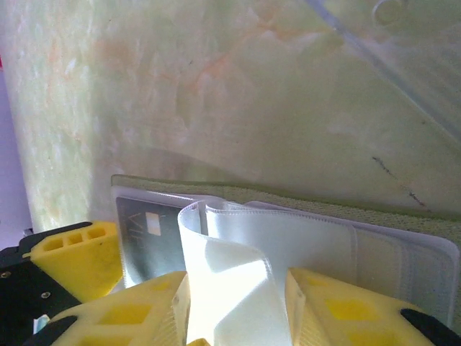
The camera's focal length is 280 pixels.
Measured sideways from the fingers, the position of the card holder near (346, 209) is 34 millimeters to the right.
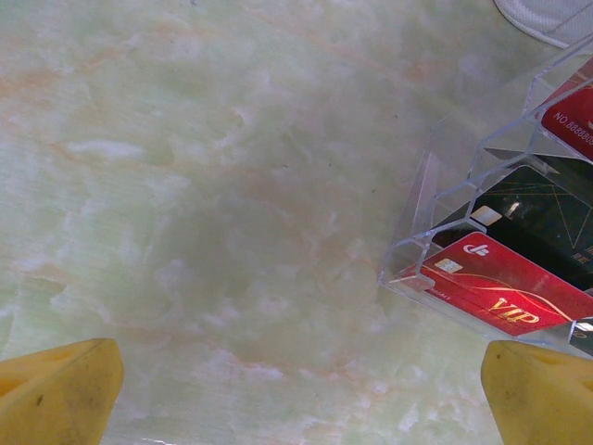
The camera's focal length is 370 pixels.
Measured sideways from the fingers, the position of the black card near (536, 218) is 101 millimeters to the right.
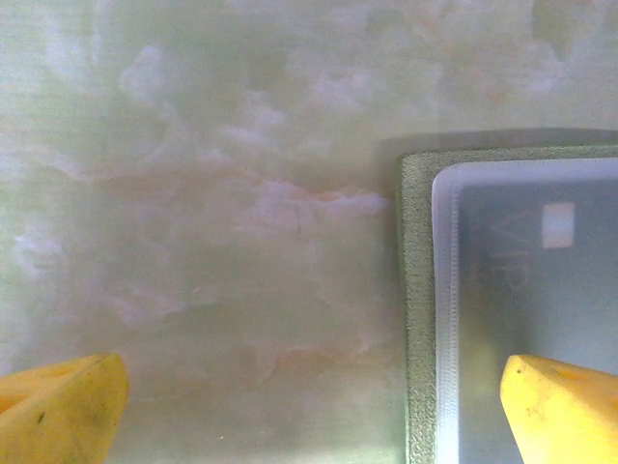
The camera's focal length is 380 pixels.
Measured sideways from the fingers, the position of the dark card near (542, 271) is 60 millimeters to the right.
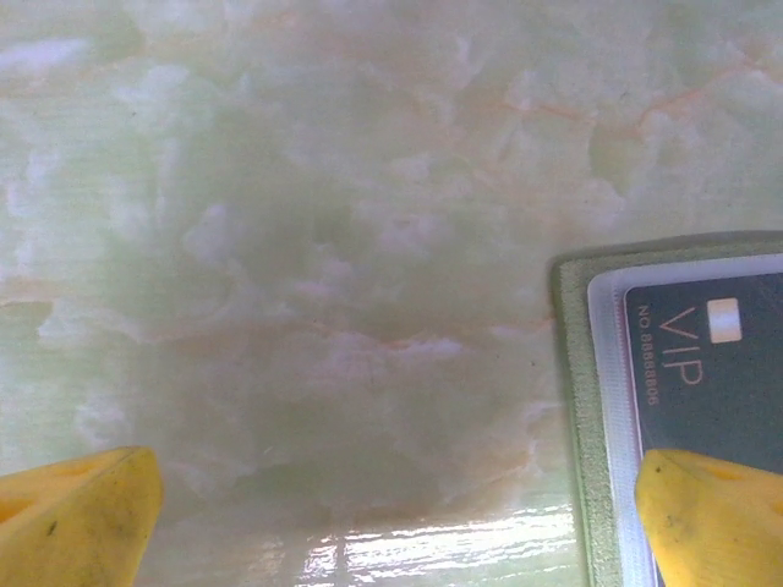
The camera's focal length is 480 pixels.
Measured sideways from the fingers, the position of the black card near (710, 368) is 81 millimeters to the right.
